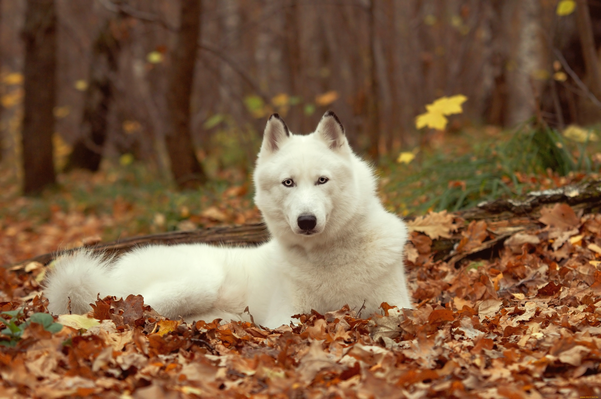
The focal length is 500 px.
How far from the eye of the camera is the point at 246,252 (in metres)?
4.41

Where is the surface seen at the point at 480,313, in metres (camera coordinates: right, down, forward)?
(1.34, 0.86, 3.73)

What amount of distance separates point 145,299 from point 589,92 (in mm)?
6048

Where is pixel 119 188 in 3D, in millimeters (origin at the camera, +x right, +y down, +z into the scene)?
(-4608, -283, 12719)

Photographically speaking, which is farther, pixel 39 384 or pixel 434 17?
pixel 434 17

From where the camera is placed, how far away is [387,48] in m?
10.9

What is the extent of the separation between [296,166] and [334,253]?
0.70 metres

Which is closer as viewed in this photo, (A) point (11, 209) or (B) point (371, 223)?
(B) point (371, 223)

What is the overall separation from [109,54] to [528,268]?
47.2ft

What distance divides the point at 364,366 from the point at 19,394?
165 cm

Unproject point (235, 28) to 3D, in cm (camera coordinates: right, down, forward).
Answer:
(-203, -537, 1566)

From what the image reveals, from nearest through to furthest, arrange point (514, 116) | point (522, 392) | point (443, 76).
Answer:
point (522, 392) → point (514, 116) → point (443, 76)

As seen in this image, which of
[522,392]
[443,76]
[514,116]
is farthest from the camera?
[443,76]

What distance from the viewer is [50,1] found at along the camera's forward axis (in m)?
12.5

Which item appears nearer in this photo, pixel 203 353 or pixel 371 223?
pixel 203 353

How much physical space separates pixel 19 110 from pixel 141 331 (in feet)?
111

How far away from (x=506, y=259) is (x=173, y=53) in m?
7.04

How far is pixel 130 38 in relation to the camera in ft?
45.9

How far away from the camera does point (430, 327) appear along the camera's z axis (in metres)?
3.19

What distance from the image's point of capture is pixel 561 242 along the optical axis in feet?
15.2

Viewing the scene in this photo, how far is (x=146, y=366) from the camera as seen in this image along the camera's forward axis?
2.65m

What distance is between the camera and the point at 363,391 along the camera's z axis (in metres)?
2.29

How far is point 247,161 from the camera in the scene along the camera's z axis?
10.9 meters
